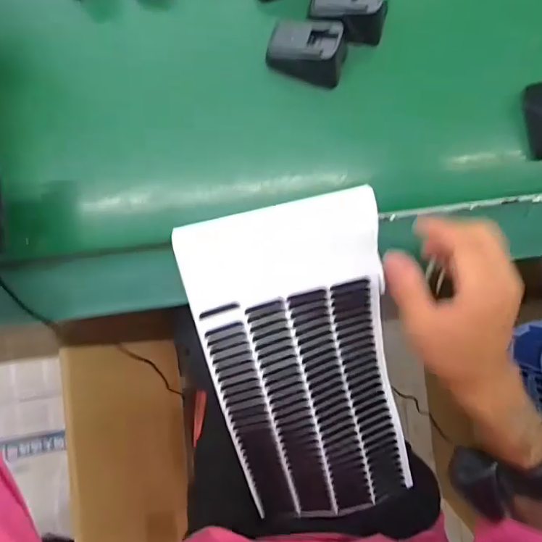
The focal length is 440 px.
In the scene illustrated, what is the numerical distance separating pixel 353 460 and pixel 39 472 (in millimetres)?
654

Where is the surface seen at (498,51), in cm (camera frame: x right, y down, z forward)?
(66.7, -64.6, 128.4)

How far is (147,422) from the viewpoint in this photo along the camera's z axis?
30.03 inches

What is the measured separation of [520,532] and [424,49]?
143.1 cm

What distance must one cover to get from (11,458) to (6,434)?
4.6 cm

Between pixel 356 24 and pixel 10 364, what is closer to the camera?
pixel 356 24

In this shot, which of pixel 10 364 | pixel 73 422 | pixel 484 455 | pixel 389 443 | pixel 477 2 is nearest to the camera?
pixel 484 455

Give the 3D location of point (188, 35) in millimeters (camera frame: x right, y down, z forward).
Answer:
(-78, -225, 417)

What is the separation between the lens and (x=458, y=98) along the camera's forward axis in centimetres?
141.8

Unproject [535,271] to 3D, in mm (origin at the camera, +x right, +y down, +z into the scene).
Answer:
(678, 1, 1122)

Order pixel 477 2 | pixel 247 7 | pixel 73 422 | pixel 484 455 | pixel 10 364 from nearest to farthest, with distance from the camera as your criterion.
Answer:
pixel 484 455 → pixel 247 7 → pixel 73 422 → pixel 10 364 → pixel 477 2

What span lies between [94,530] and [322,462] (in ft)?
1.539

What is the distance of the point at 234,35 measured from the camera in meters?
0.418

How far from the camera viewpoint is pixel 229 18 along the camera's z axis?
411 millimetres

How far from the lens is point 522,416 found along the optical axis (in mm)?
337

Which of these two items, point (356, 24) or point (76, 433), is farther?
point (76, 433)

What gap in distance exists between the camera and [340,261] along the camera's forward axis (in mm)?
381

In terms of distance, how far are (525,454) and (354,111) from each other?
1.536 metres

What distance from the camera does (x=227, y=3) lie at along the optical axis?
1.329 ft

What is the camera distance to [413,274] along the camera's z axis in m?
0.319

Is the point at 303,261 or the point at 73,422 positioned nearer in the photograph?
the point at 303,261

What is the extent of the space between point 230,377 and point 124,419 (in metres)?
0.431

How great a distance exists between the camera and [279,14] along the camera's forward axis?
40.2 cm
